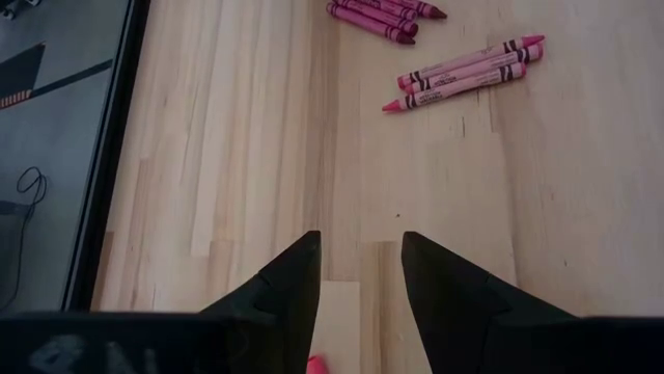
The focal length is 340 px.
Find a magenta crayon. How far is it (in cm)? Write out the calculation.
Position in the image: (503, 74)
Edge pixels: (383, 109), (525, 68)
Apparent size = √((525 − 383)² + (109 − 68)²) = 148 px
Physical size ≈ 9.2 cm
Distance = focal length × physical size ÷ apparent size = 340 × 9.2 ÷ 148 = 21.1 cm
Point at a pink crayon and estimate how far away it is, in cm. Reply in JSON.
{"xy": [524, 42], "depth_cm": 20.7}
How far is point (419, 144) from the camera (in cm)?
22.8
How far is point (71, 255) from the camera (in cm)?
33.9
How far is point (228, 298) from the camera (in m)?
0.063
